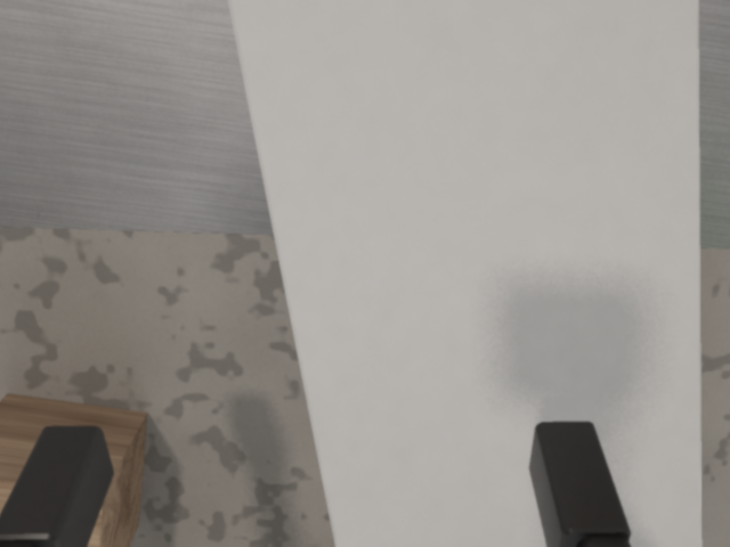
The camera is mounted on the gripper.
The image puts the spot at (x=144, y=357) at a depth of 0.214 m.
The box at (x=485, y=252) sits 0.170 m from the camera.
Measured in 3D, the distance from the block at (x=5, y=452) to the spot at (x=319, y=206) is 0.102 m.
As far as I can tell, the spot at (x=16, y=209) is 0.200 m from the camera.
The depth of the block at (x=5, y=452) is 0.191 m.
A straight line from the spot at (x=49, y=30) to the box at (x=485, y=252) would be 0.117 m long.
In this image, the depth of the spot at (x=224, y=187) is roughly 0.198 m.
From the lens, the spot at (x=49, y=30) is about 0.186 m away.
